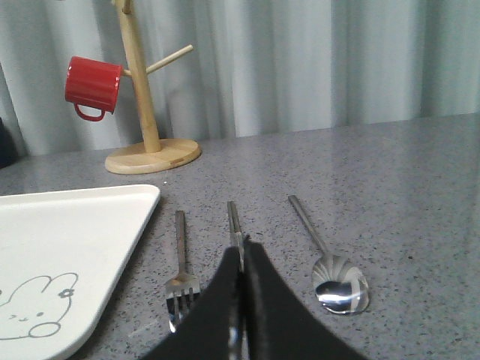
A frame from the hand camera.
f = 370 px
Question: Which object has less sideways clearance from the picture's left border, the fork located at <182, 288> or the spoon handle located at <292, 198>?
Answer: The fork.

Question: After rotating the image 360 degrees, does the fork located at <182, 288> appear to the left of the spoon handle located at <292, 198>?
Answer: Yes.

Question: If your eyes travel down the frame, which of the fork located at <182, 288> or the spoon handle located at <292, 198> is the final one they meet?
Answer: The fork.

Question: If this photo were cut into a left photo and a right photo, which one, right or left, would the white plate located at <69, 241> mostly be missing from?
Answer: Right.

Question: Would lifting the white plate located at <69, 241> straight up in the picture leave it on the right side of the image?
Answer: No.

